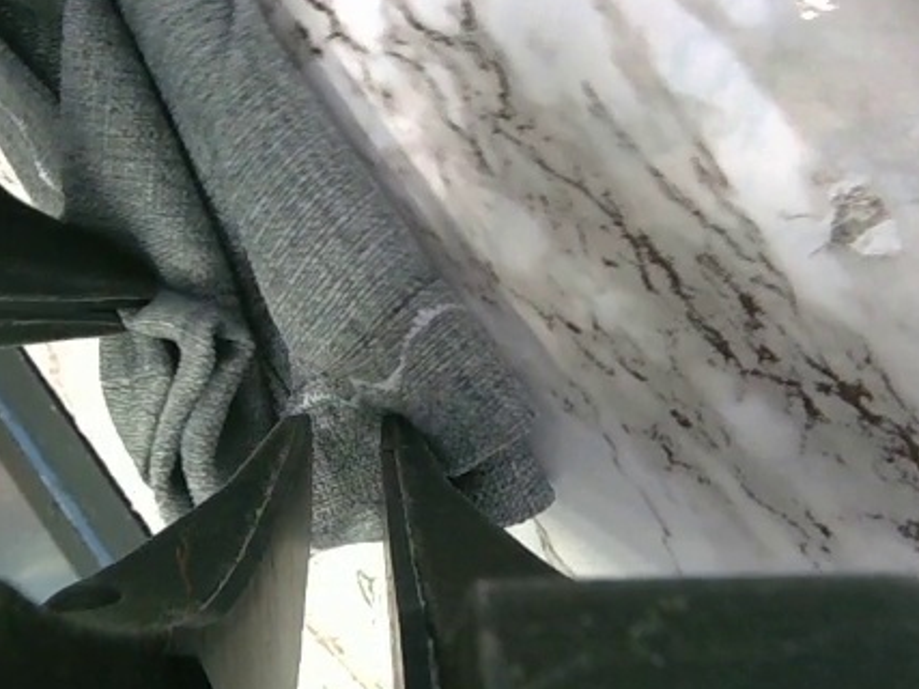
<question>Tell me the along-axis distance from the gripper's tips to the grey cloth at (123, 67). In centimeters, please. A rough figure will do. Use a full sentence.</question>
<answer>The forward offset of the grey cloth at (123, 67) from the gripper's fingertips along the gripper's pointing direction is 5cm.</answer>
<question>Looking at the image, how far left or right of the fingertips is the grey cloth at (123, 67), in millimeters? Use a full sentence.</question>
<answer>The side-to-side move that centers the gripper on the grey cloth at (123, 67) is 39mm left.</answer>
